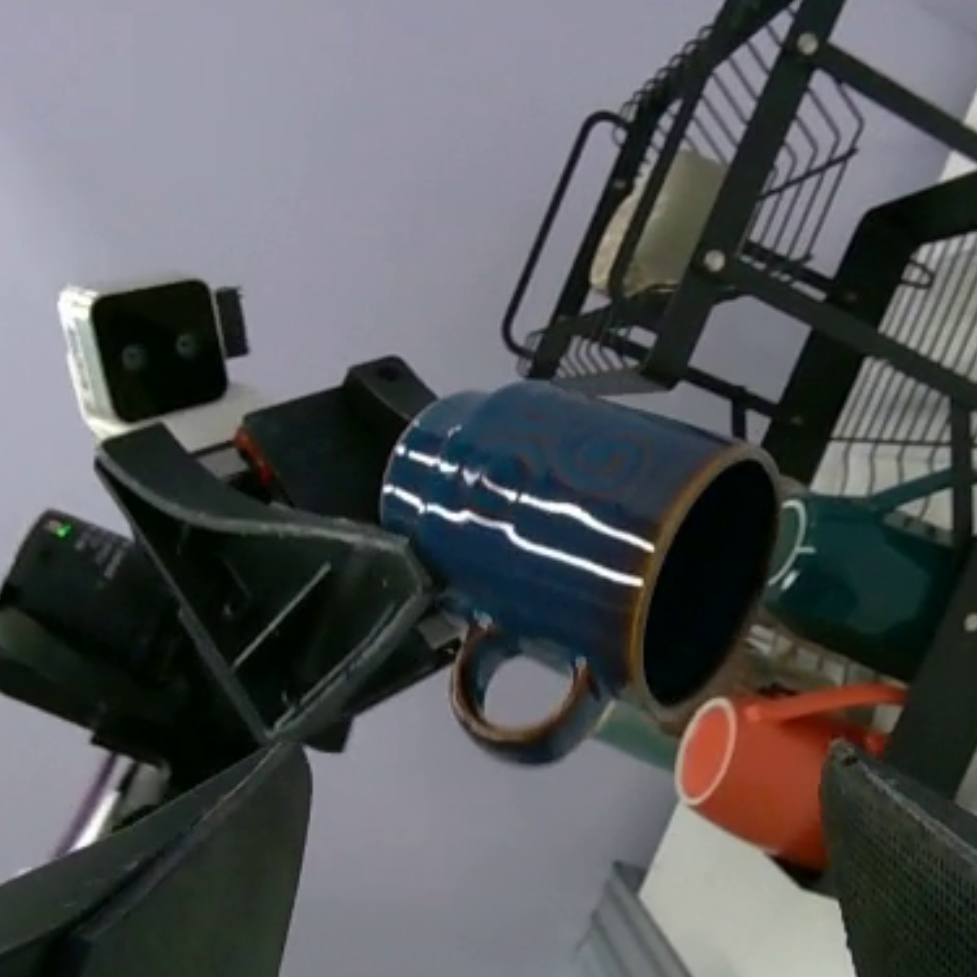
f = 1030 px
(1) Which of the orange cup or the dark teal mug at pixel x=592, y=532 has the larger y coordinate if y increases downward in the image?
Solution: the orange cup
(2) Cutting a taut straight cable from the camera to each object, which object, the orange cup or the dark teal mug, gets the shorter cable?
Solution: the dark teal mug
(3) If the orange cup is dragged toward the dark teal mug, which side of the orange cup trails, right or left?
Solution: right
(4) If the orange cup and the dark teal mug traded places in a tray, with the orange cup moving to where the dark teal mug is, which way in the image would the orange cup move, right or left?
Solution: left
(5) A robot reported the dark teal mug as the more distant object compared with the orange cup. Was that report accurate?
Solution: no
